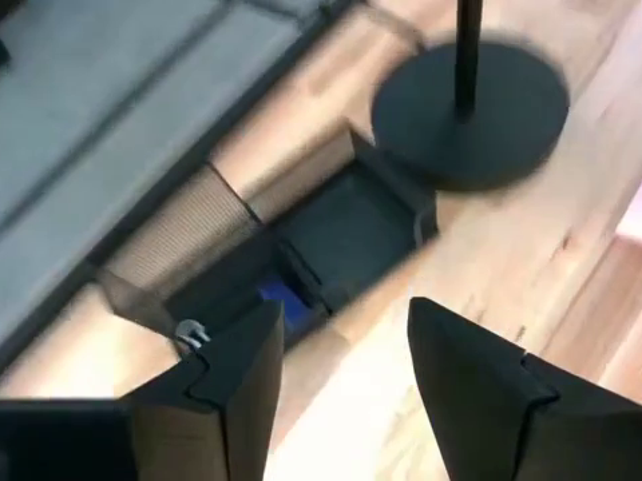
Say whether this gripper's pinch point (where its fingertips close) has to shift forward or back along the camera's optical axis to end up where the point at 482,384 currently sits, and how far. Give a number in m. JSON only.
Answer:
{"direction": "back", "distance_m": 0.039}

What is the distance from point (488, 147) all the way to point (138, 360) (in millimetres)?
319

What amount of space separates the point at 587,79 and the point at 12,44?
284.7cm

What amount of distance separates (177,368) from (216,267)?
0.247m

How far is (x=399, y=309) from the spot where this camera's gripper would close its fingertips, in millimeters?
212

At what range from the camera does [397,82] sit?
372 mm

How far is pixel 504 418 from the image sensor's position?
2.52 inches

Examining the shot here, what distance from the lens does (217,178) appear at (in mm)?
408

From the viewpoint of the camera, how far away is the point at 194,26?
1978 millimetres

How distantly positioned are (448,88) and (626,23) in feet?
0.570

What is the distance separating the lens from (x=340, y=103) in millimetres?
414

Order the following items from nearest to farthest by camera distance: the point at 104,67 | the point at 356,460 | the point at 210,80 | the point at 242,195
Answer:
1. the point at 356,460
2. the point at 242,195
3. the point at 210,80
4. the point at 104,67

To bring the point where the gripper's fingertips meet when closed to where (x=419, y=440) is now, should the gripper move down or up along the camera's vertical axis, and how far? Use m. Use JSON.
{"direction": "down", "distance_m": 0.106}

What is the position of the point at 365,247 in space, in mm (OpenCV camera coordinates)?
(35, 6, 340)

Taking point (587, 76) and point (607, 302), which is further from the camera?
point (587, 76)

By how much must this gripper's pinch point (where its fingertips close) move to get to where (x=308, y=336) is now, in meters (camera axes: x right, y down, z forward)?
(-0.017, 0.050, 0.209)

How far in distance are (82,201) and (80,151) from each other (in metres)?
0.265

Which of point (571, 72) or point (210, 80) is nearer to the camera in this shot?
point (571, 72)

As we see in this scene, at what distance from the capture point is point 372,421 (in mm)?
284

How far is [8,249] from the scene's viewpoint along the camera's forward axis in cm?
163.2

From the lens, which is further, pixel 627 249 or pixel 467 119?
pixel 467 119

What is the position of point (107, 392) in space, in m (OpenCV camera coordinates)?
(-0.169, 0.120, 0.335)

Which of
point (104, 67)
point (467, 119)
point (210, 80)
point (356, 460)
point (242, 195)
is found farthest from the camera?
point (104, 67)

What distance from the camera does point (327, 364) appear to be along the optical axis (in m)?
0.307

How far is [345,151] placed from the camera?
0.384 meters

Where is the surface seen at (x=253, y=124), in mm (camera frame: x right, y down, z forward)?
(-67, -114, 428)

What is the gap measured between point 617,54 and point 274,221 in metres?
0.320
